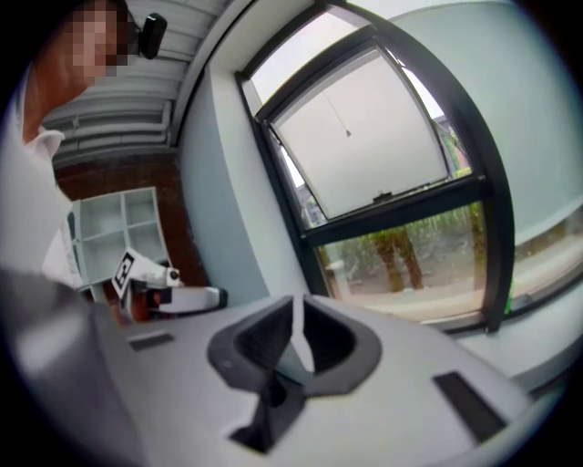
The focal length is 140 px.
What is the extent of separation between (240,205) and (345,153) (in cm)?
65.0

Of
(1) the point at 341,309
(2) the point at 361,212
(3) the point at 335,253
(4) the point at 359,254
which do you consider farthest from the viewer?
(3) the point at 335,253

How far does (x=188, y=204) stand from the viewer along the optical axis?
1.23 m

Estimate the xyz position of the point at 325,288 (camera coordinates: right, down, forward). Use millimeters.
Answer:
(196, 368, 814)

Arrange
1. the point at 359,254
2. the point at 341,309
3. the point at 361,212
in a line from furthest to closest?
the point at 359,254 > the point at 361,212 > the point at 341,309

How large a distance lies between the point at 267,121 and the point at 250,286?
968mm

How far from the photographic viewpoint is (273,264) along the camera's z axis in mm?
618

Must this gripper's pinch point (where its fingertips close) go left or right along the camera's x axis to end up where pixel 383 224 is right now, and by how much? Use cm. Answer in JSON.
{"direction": "right", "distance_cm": 35.7}

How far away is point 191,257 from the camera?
123.2 centimetres

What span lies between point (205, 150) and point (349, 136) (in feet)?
2.81

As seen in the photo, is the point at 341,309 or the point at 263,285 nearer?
the point at 341,309

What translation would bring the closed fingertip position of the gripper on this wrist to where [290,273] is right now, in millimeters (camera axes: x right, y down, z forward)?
(-16, 166, 575)

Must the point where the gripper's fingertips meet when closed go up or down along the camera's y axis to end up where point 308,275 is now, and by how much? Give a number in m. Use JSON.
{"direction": "down", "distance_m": 0.201}

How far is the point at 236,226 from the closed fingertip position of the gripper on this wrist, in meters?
0.56

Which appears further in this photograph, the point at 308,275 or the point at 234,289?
the point at 234,289

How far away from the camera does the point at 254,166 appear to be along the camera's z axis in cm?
68.8

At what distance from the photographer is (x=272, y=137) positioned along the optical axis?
0.76 meters

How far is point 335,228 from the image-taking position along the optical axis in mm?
607

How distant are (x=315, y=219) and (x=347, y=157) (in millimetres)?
485

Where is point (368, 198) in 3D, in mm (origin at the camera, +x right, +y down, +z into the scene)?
(462, -199, 786)

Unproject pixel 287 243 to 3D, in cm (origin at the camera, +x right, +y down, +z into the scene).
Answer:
(-3.8, 6.8, 72.4)

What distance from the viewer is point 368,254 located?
0.78 m

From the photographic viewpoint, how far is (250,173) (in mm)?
650

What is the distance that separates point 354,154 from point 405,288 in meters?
0.87

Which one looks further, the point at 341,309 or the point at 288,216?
the point at 288,216

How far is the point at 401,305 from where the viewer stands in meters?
0.70

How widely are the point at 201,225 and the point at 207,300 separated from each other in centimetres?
109.2
